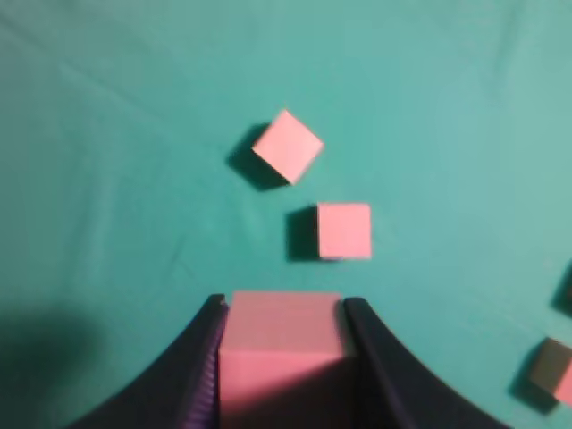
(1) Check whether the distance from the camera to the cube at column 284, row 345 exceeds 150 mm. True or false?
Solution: false
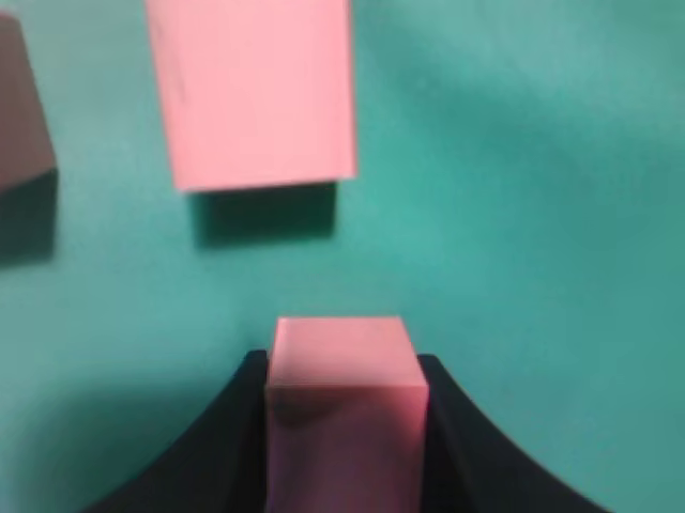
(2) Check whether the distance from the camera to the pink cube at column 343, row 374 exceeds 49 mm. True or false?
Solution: true
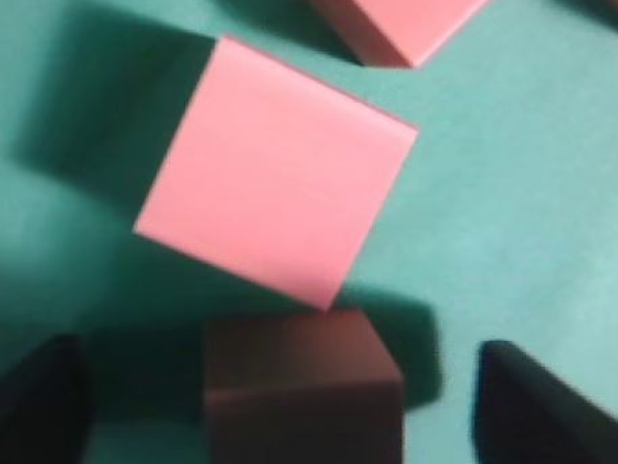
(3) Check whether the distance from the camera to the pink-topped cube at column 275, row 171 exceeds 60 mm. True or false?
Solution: true
